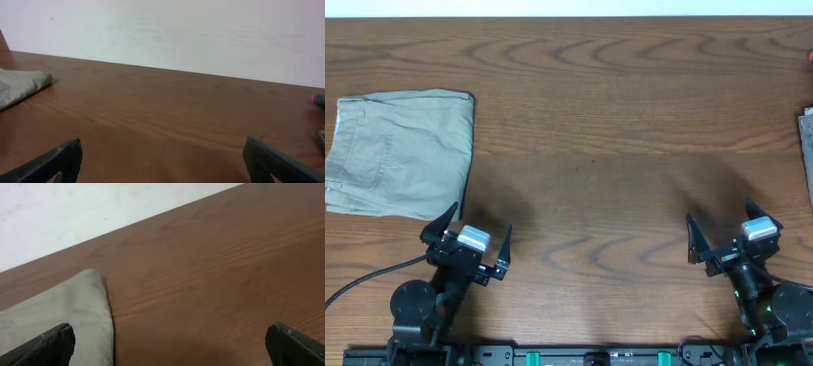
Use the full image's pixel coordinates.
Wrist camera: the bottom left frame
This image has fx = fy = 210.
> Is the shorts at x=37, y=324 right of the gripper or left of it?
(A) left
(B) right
(A)
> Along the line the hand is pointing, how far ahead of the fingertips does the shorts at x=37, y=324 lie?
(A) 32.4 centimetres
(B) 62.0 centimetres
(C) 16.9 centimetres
(C)
